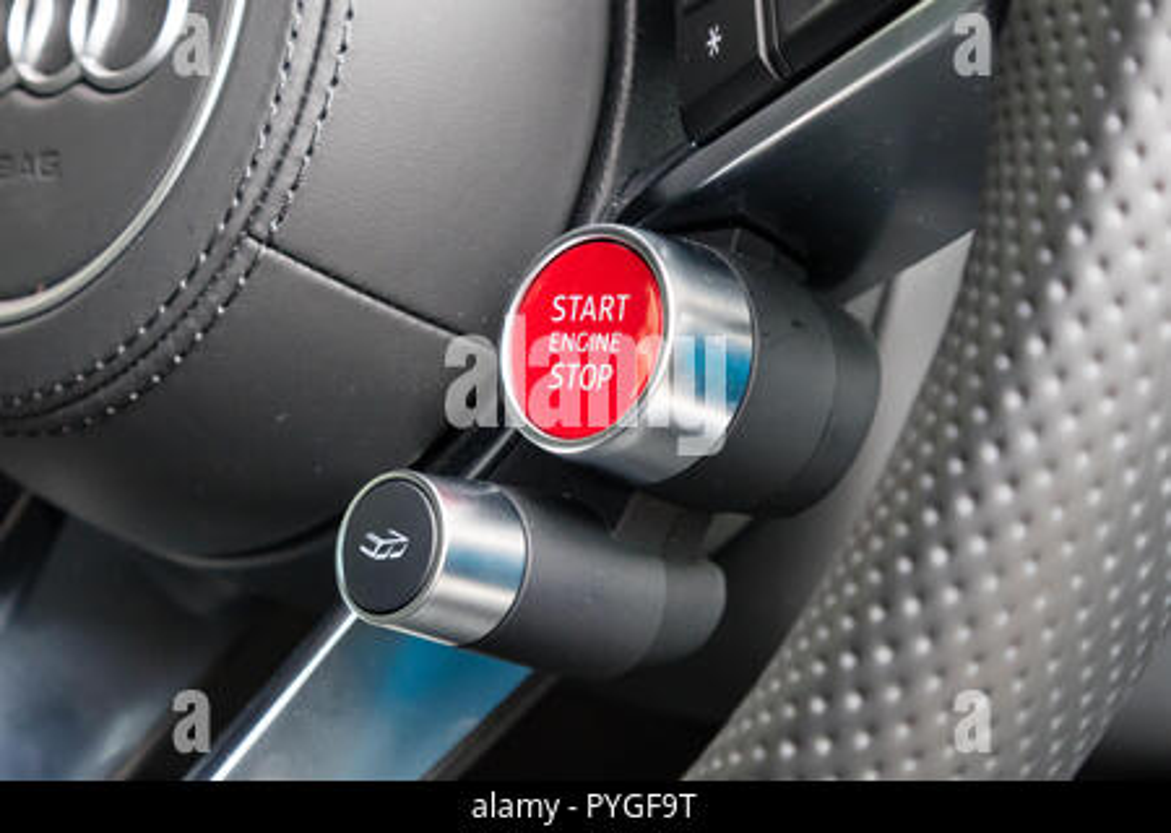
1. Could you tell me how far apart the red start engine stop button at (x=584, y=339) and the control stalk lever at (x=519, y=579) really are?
approx. 0.032 m
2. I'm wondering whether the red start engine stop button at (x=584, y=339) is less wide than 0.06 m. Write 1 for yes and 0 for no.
1
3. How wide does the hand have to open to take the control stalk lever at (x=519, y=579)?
approx. 0.020 m
